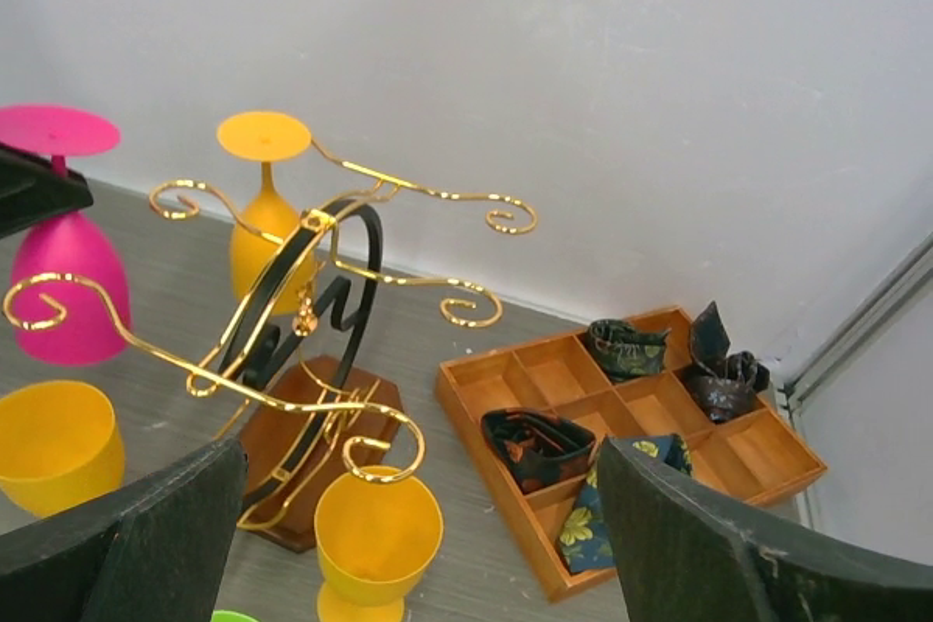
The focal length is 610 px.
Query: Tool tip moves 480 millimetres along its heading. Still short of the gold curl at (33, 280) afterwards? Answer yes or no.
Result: No.
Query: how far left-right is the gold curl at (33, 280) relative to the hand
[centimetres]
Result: Left: 27.3 centimetres.
